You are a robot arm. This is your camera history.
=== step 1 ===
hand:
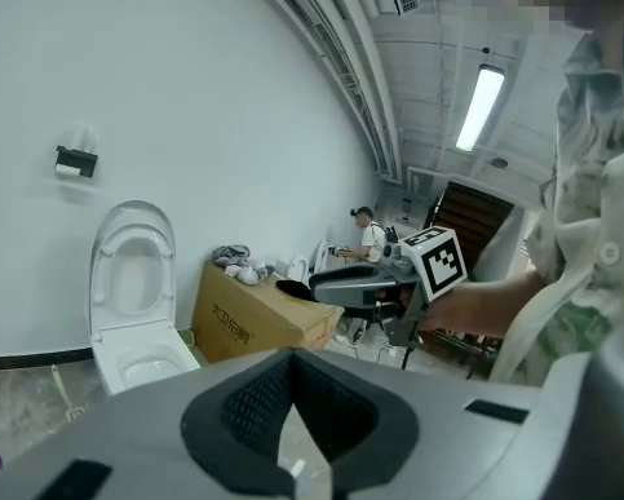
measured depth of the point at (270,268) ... 1.53 m
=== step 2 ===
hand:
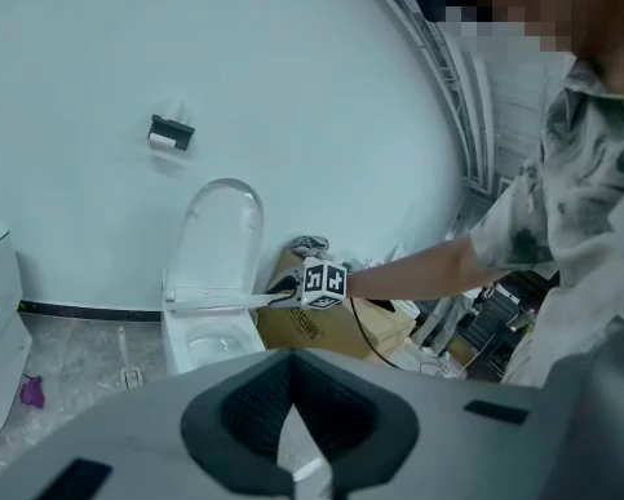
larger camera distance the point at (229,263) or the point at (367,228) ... the point at (367,228)
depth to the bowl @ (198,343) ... 0.76 m
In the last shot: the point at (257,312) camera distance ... 1.49 m
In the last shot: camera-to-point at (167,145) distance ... 0.58 m
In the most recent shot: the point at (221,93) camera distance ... 0.67 m
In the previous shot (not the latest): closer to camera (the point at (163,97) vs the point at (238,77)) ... the point at (163,97)
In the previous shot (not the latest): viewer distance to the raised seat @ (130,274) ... 0.64 m
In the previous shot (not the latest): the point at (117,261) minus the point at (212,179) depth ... -0.51 m
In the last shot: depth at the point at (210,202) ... 0.70 m
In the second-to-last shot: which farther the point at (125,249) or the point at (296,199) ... the point at (296,199)
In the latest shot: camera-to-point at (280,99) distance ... 0.84 m
